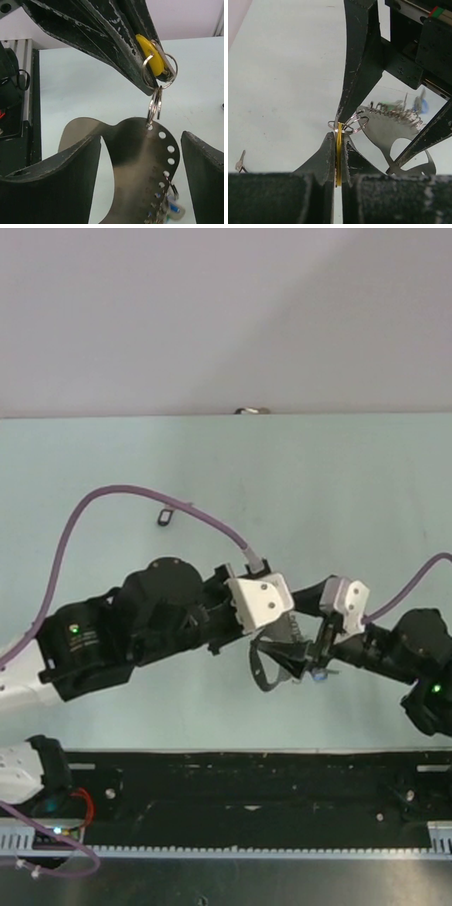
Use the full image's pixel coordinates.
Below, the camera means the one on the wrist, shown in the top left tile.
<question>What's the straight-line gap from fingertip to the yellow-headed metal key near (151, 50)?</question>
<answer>74 millimetres</answer>
